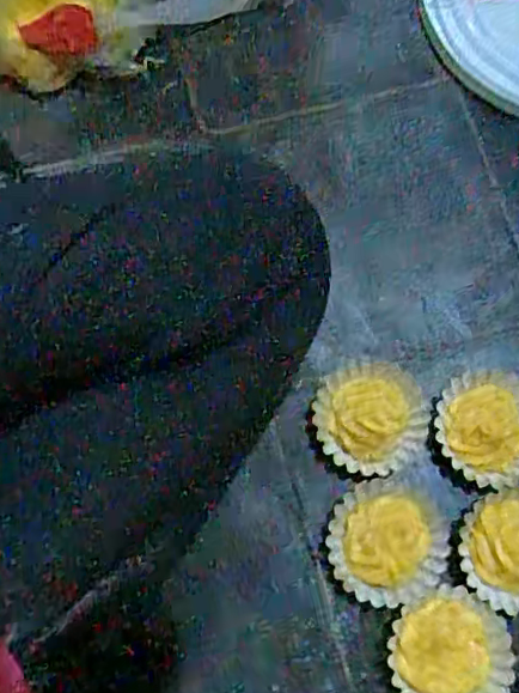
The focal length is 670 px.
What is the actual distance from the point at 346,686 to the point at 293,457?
0.137 meters

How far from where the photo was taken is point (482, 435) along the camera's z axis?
1.412ft

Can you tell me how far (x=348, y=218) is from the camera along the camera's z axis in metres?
0.486

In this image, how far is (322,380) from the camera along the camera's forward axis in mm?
441

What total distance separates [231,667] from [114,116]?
42.2 cm

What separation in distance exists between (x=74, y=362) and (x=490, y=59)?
38.8cm

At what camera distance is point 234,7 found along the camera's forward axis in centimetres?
53.0

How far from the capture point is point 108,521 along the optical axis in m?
0.439

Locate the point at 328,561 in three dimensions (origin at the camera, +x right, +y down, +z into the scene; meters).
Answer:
(0.044, 0.134, 0.427)

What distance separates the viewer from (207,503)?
1.448ft

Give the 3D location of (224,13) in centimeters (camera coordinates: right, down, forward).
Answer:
(-2.8, -26.6, 53.0)

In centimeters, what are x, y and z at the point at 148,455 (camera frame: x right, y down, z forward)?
(-6.9, 6.9, 44.3)

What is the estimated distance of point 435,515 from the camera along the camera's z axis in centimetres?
42.3

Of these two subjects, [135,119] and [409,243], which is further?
[135,119]

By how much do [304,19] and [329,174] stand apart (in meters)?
0.147

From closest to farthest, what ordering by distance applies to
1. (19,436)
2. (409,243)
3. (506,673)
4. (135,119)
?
(506,673), (19,436), (409,243), (135,119)

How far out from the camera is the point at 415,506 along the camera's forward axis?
42.3cm

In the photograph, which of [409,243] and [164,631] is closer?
[164,631]

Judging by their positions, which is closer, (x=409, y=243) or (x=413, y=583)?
(x=413, y=583)

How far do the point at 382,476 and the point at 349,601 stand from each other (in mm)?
78

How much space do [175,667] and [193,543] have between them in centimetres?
7.0

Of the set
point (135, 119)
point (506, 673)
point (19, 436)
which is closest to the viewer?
point (506, 673)

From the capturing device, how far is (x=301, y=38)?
53.9 cm
